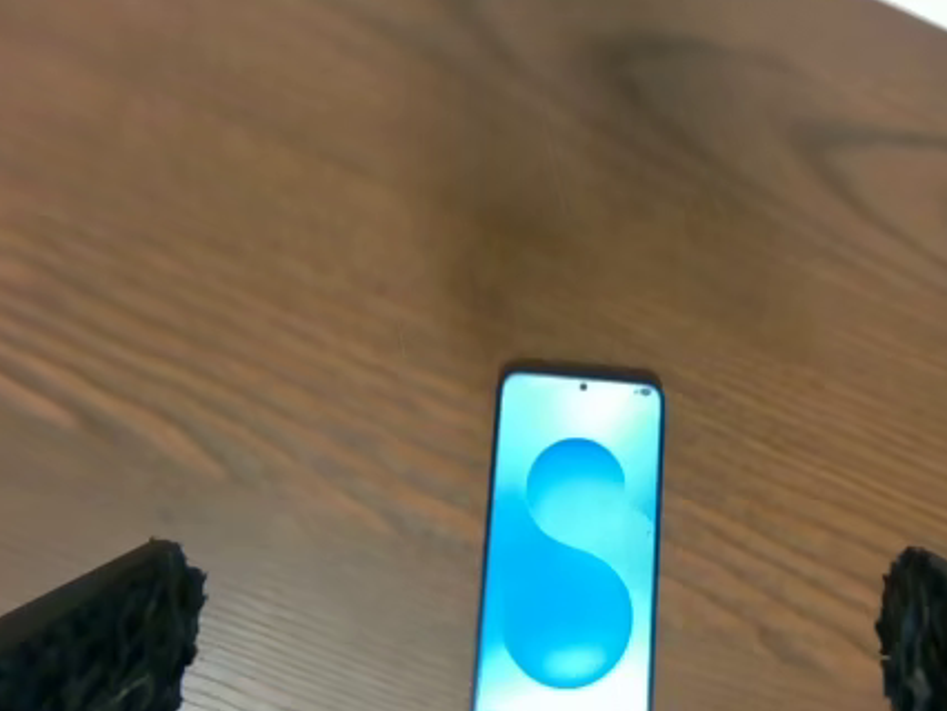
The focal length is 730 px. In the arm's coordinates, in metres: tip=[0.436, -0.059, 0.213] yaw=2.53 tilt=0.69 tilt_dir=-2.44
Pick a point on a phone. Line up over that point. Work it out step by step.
Phone: pixel (567, 623)
Going straight down, the gripper lands at: (433, 516)
Offset right in the picture: about 0.057 m
Offset up in the picture: about -0.043 m
Picture right, in the arm's axes = (cos(yaw), sin(yaw)) = (cos(2.53), sin(2.53)) = (-0.819, 0.574)
Picture up, in the arm's axes = (-sin(yaw), cos(yaw)) = (-0.574, -0.819)
Move = offset right * picture right + offset up * picture up = 0.057 * (-0.819, 0.574) + (-0.043) * (-0.574, -0.819) = (-0.022, 0.068) m
Goal = tip + move = (0.436, -0.059) + (-0.022, 0.068) = (0.414, 0.009) m
Length of the move = sqrt((-0.022)^2 + 0.068^2) = 0.071 m
Lined up to begin with (within 0.02 m)? 0.071 >= 0.02, so no
